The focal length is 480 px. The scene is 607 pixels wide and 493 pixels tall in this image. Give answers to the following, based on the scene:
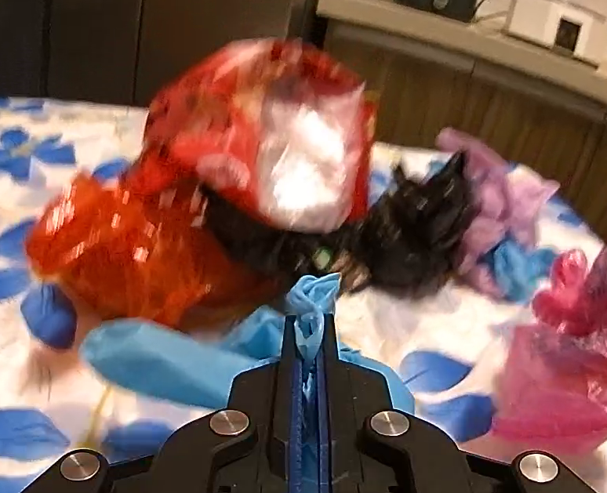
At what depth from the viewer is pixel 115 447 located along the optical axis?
0.523ft

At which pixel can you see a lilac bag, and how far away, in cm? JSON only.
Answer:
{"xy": [504, 193], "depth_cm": 30.7}

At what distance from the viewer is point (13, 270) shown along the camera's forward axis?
0.23 metres

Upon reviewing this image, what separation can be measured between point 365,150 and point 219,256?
3.59 inches

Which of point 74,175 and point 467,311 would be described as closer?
point 467,311

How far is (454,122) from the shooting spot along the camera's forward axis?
36.22 inches

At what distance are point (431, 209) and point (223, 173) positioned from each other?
0.13m

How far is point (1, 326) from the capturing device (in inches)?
7.53

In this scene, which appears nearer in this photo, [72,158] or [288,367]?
[288,367]

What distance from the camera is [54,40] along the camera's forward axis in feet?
3.43

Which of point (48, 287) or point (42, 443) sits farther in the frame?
point (48, 287)

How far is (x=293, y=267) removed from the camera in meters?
0.22

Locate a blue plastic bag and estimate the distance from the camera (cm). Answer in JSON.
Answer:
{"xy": [167, 362], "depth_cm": 12.9}

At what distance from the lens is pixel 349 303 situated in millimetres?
271

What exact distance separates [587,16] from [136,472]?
1.23 m

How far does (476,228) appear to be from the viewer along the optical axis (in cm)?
29.3

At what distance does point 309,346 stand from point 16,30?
132.8 cm

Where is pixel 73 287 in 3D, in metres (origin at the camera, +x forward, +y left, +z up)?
(0.211, 0.111, -0.021)

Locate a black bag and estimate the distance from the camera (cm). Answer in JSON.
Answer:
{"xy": [394, 225], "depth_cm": 27.9}

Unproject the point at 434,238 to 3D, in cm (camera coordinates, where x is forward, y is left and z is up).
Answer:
(27.0, -7.5, 0.4)

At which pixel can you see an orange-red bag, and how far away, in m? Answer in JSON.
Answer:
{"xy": [128, 256], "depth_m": 0.193}

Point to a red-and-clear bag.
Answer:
(269, 131)
